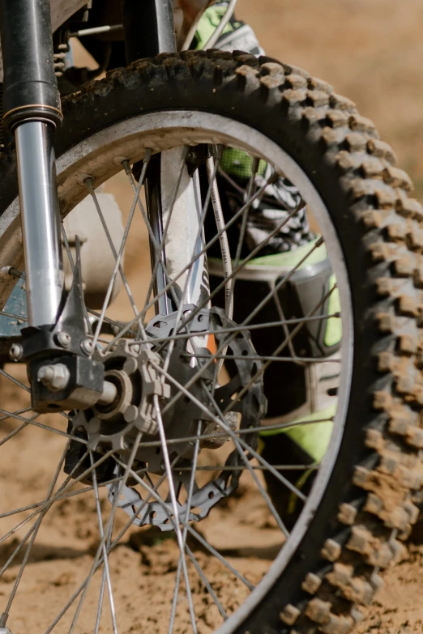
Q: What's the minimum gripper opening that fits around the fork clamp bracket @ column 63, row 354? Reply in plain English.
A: For the fork clamp bracket @ column 63, row 354, the width is 0.08 metres.
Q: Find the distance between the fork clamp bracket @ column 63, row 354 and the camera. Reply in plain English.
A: The fork clamp bracket @ column 63, row 354 sits 1.18 metres from the camera.
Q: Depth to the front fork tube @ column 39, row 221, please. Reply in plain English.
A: Measured from the camera, the front fork tube @ column 39, row 221 is 1.21 metres away.
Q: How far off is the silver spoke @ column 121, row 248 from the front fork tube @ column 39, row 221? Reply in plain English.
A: The vector from the front fork tube @ column 39, row 221 to the silver spoke @ column 121, row 248 has a length of 0.19 metres.
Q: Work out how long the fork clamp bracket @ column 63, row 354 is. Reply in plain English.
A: Lengthwise, the fork clamp bracket @ column 63, row 354 comes in at around 0.16 metres.
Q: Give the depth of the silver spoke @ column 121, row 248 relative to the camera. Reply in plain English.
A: In camera coordinates, the silver spoke @ column 121, row 248 has a depth of 1.39 metres.
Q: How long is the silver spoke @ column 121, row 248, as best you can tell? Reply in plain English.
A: At its longest, the silver spoke @ column 121, row 248 measures roughly 0.22 metres.
